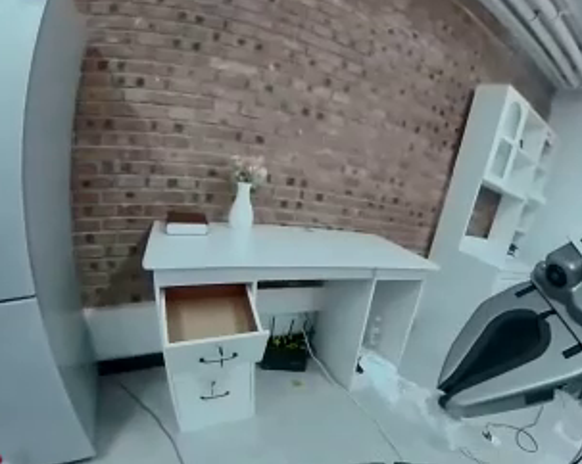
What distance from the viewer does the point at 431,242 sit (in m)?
2.706

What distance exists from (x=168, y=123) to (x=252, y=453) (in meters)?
1.763

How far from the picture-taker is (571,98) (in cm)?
263.8

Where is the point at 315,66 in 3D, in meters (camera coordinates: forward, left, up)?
(1.913, -0.104, 1.080)

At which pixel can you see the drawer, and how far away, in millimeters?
(206, 313), 1267 millimeters

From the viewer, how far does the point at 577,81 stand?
2.460 meters

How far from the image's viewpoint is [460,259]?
2279mm

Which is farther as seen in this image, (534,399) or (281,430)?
(281,430)

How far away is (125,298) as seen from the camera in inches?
69.14

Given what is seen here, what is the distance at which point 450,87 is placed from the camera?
233.3 centimetres

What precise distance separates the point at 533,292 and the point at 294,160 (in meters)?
1.933

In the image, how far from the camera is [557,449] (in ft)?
3.351

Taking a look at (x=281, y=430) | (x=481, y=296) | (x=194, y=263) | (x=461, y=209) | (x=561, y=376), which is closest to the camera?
(x=561, y=376)

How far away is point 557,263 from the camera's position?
139 millimetres

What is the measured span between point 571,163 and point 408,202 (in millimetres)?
2357

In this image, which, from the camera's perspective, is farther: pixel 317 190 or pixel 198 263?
pixel 317 190

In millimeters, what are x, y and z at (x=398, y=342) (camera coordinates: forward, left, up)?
(1843, -736, -767)

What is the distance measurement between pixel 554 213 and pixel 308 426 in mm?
3631
